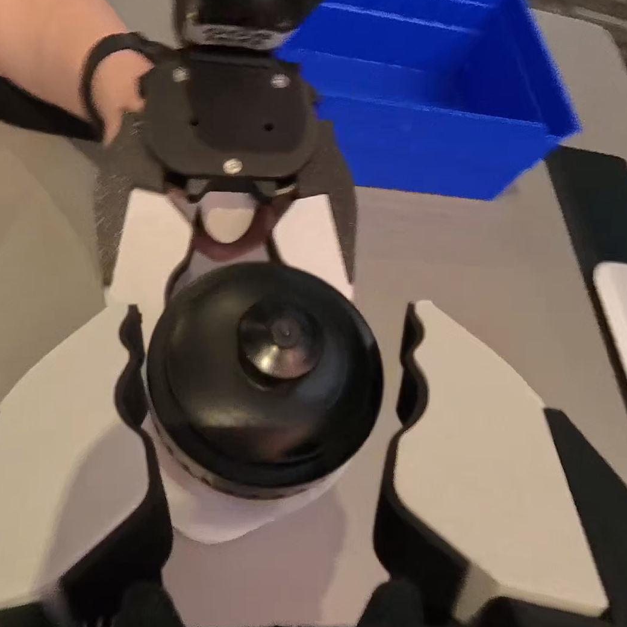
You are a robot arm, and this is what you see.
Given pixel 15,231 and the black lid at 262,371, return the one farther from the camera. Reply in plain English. Of pixel 15,231 and the black lid at 262,371, the more distant from the viewpoint is pixel 15,231.
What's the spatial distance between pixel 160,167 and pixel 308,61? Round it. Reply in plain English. In the real scene, pixel 160,167 and pixel 308,61 are separated by 41 centimetres, point to point.
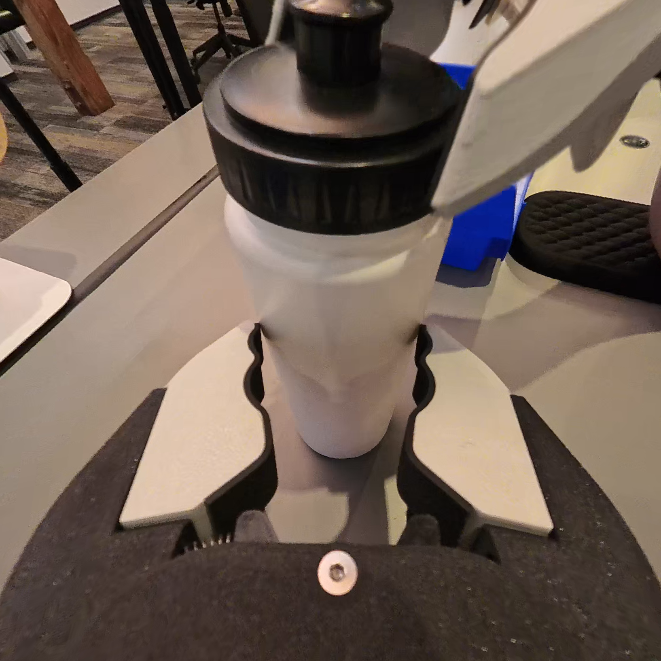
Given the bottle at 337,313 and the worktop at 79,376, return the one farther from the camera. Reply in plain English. Of the bottle at 337,313 and the worktop at 79,376, the more distant from the viewpoint is the worktop.
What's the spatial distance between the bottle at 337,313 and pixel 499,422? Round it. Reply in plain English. In the real scene, the bottle at 337,313 and pixel 499,422 are separated by 5 centimetres, point to point.
